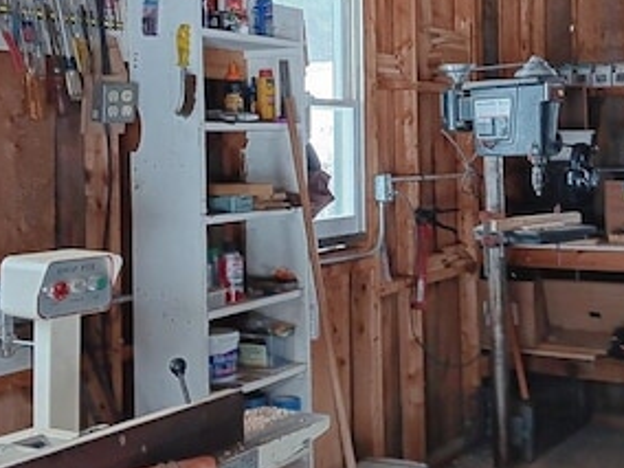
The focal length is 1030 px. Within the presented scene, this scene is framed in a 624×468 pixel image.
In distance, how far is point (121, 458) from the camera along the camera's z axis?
5.77 ft

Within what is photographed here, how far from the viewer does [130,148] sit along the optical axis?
2.95 meters

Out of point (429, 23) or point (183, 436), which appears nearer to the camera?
point (183, 436)

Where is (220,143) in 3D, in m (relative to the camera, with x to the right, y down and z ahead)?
(-0.30, -0.30, 3.35)

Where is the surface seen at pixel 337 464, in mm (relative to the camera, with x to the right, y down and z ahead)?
(95, 848, 3863)

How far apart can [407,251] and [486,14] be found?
1.42m

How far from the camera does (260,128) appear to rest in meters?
3.05

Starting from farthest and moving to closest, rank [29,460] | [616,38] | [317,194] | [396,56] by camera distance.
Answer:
1. [616,38]
2. [396,56]
3. [317,194]
4. [29,460]

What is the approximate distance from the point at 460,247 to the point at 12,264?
10.4 ft

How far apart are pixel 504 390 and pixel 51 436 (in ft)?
9.47

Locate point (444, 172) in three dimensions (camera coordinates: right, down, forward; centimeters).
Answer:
(62, -29, 475)

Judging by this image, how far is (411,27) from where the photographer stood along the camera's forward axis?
14.1ft

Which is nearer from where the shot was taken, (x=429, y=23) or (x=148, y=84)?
(x=148, y=84)

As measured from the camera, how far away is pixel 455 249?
4771 millimetres

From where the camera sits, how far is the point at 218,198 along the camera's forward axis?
9.69ft

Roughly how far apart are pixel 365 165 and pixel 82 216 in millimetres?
1518

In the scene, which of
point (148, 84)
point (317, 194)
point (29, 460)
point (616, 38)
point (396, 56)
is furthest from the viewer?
point (616, 38)

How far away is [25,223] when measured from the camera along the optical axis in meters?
2.69

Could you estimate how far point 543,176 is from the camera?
5.05 meters

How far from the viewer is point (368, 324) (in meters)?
4.10

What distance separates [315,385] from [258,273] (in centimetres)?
61

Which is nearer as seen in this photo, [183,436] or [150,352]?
[183,436]

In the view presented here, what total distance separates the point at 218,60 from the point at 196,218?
57 centimetres
